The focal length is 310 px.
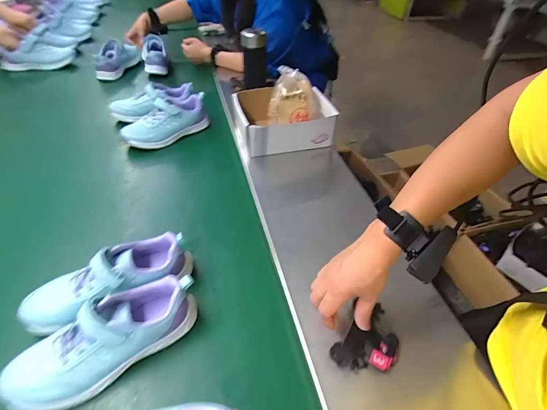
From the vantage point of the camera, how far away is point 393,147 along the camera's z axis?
257.9cm

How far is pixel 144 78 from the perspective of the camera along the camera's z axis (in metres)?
1.172

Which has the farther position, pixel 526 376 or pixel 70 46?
pixel 70 46

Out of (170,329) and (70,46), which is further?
(70,46)

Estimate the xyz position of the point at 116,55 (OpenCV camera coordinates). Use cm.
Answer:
(-60.0, -57.3, 118.0)

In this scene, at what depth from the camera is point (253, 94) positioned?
0.825 metres

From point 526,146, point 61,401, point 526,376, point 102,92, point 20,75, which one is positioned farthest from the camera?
point 20,75

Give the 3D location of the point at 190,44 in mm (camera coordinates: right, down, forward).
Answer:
(-334, -652, 1247)

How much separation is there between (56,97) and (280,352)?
1.187 metres

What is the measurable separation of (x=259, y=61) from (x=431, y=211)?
70.5cm

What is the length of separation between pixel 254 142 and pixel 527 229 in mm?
984

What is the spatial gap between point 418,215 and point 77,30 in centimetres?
173.8

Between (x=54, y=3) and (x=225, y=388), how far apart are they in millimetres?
2187

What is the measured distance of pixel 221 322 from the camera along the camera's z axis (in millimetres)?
490

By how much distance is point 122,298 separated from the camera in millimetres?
431

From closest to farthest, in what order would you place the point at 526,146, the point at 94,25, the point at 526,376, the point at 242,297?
1. the point at 526,146
2. the point at 526,376
3. the point at 242,297
4. the point at 94,25

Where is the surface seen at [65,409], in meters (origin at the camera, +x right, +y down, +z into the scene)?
(-0.258, 0.254, 0.383)

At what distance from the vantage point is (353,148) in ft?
7.065

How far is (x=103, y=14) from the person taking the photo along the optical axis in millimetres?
1992

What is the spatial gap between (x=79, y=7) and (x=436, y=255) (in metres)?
2.206

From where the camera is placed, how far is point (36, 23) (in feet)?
4.222

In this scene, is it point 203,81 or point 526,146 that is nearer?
point 526,146

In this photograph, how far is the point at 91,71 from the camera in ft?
3.662
